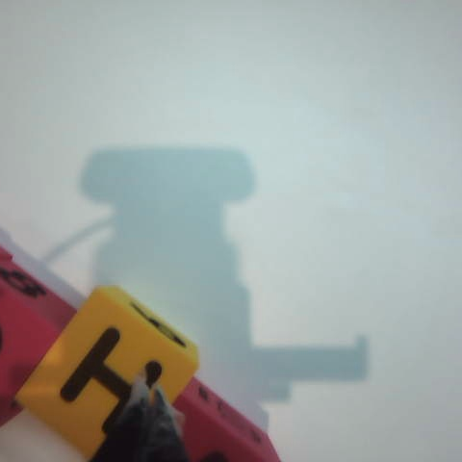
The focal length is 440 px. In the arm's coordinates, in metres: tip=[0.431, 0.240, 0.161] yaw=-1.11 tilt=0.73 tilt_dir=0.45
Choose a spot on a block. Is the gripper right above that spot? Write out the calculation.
Block: at (76, 390)
Spot straight below the gripper: (166, 362)
Gap right in the image ≈ -0.033 m
Gap up in the image ≈ -0.010 m
Image right, in the arm's axes = (cos(yaw), sin(yaw)) = (cos(-1.11), sin(-1.11)) = (0.445, -0.896)
Image up, in the arm's axes = (-sin(yaw), cos(yaw)) = (0.896, 0.445)
Move = gap right × image right + gap up × image up = -0.033 × (0.445, -0.896) + (-0.010) × (0.896, 0.445) = (-0.024, 0.025) m
New position = tip + move = (0.431, 0.240) + (-0.024, 0.025) = (0.407, 0.265) m
Length of the move = √((-0.024)² + 0.025²) = 0.035 m
Lined up (within 0.02 m)? 0.035 ≥ 0.02, so no
